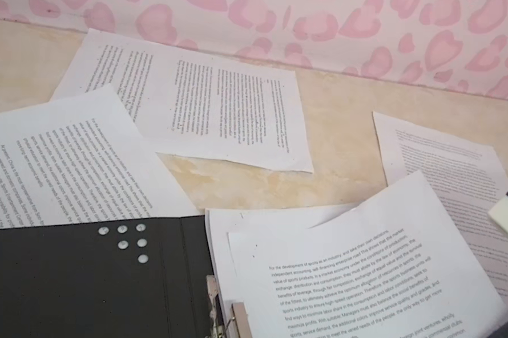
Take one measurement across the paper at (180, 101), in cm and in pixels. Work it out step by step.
Actual span ≈ 29.4 cm
Edges: (63, 77), (304, 128)
Span in pixels = sqrt((304 - 63)^2 + (128 - 77)^2) = 246 px
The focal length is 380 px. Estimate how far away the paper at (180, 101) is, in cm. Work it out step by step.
Depth = focal length * actual span / span in pixels = 380 * 29.4 / 246 = 45.4 cm
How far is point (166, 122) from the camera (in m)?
0.440
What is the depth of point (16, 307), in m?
0.266
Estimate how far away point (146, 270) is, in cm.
31.2
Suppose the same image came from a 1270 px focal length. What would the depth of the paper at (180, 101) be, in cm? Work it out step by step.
Depth = focal length * actual span / span in pixels = 1270 * 29.4 / 246 = 151.8 cm
